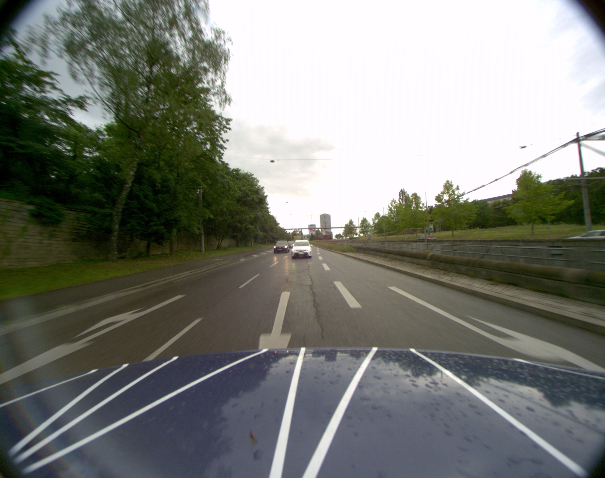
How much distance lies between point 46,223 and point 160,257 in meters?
7.33

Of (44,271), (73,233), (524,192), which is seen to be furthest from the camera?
(524,192)

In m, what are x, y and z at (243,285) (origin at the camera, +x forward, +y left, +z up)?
(8.33, 2.34, -1.71)

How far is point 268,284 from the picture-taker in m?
8.22

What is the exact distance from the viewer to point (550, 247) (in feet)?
57.0

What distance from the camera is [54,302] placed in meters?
5.97

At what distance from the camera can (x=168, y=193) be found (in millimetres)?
14546

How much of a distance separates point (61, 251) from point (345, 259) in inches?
658

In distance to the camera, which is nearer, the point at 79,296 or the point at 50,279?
the point at 79,296

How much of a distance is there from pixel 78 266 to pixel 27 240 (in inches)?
86.9

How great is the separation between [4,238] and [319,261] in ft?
50.3

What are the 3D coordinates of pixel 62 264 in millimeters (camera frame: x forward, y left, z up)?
(11582, 13166, -1278)

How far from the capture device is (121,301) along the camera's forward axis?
641 centimetres

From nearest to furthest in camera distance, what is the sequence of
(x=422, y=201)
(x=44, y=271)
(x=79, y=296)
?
(x=79, y=296), (x=44, y=271), (x=422, y=201)

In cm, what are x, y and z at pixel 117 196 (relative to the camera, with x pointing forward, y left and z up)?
(1201, 1051, 254)

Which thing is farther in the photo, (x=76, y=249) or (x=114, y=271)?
(x=76, y=249)

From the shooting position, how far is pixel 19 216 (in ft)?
32.3

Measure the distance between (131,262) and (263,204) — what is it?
98.1ft

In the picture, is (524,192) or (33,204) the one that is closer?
(33,204)

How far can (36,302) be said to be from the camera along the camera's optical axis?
5.97 meters

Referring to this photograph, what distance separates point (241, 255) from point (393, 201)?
64.4 metres

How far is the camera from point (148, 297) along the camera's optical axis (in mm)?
6875

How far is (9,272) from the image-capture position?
9324 mm
